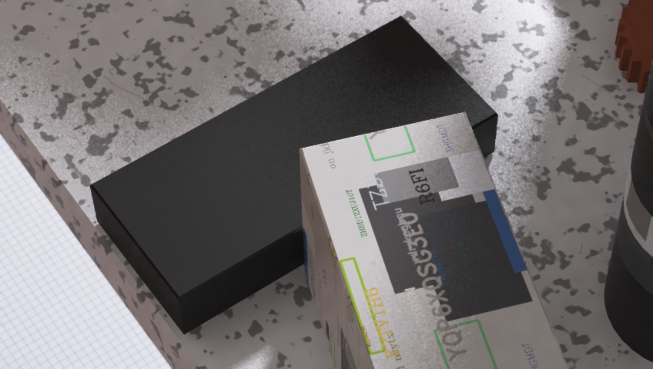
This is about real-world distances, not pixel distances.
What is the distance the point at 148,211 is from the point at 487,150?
136mm

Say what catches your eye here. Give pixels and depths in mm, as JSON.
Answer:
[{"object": "box", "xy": [244, 170], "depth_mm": 652}]

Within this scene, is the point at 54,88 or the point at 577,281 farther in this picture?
the point at 54,88

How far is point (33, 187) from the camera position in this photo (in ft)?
5.80

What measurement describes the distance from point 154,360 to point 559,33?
3.239 feet

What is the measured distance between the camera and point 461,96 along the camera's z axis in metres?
0.67

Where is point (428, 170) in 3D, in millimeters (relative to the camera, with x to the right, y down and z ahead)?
(34, -5, 586)

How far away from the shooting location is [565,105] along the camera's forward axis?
27.57 inches

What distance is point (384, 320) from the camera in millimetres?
551

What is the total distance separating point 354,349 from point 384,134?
0.08 metres

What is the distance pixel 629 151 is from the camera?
27.02 inches

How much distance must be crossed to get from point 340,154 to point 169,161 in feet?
0.30

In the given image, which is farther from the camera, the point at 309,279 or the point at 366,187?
the point at 309,279

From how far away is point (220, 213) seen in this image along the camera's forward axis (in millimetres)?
641

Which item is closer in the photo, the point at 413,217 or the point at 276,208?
the point at 413,217

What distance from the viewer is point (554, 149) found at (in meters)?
0.69

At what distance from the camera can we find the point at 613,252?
2.047 ft

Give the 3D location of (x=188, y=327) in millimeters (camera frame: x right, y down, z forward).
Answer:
(-50, 52, 637)
